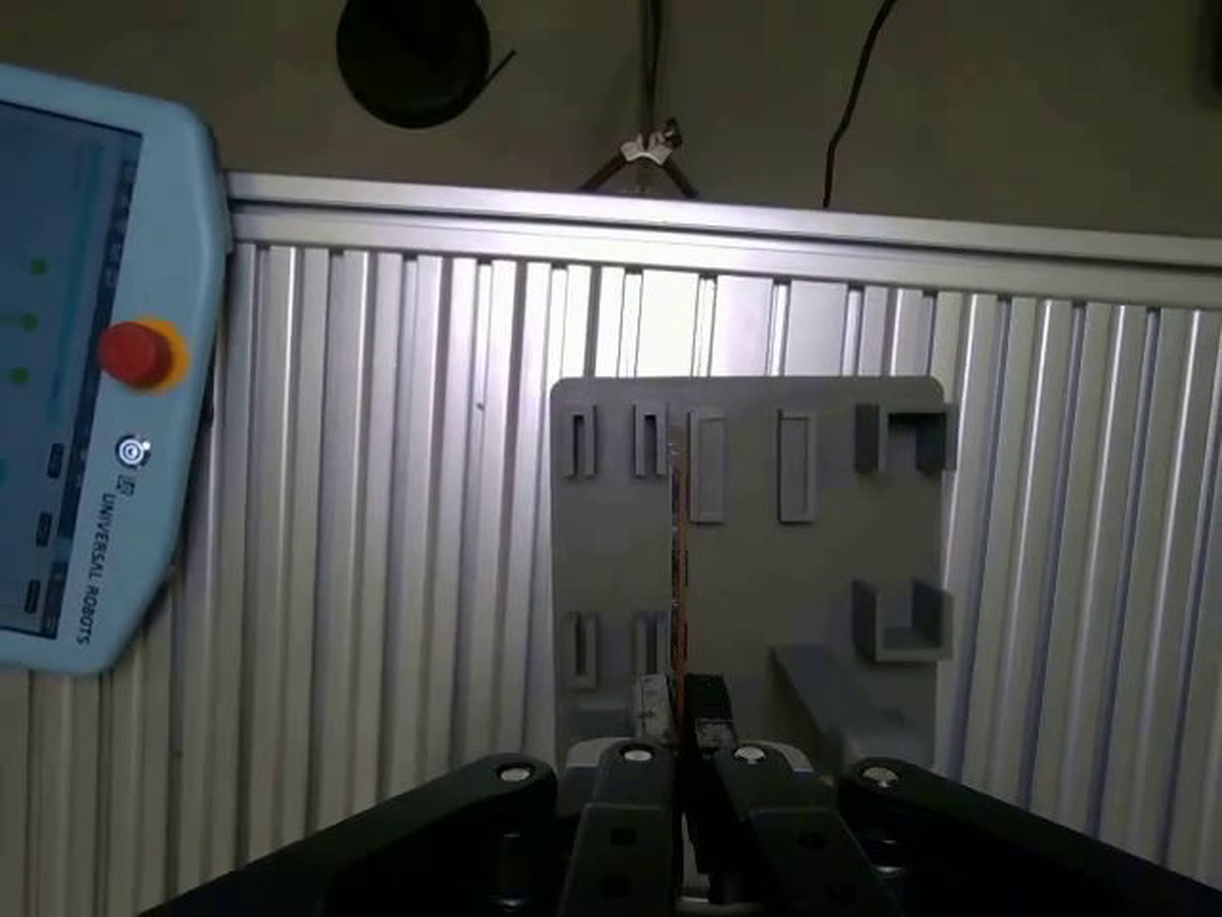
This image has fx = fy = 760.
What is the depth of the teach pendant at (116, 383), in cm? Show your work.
Real size ≈ 28.3 cm
Opposite edges: (116, 90), (116, 660)
Size in pixels = 660 - 90 = 570 px
Distance from the camera = focal length · real size / size in pixels = 760 · 28.3 / 570 = 37.7 cm
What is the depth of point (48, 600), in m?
0.384
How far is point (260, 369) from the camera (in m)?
0.406
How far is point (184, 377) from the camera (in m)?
0.370
